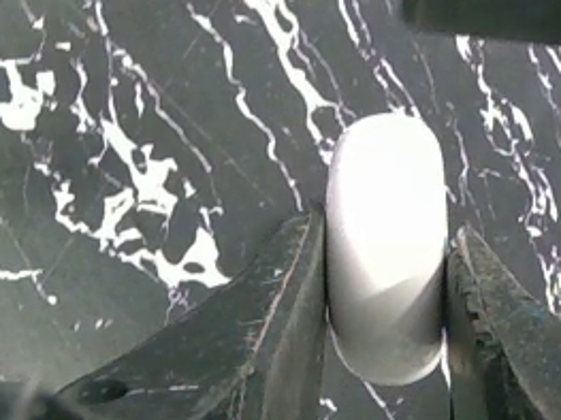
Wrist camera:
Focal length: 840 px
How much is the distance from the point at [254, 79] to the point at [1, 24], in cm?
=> 10.9
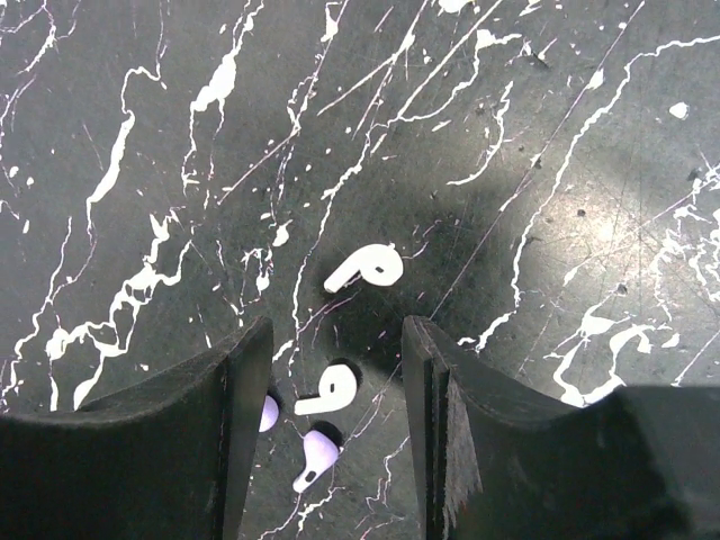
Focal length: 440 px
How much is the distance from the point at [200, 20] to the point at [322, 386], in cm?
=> 16.0
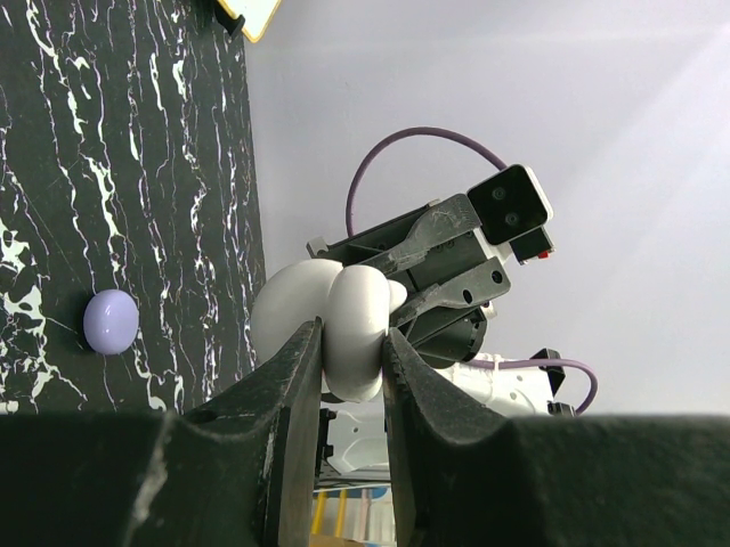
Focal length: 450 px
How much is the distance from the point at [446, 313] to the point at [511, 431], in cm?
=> 21.8
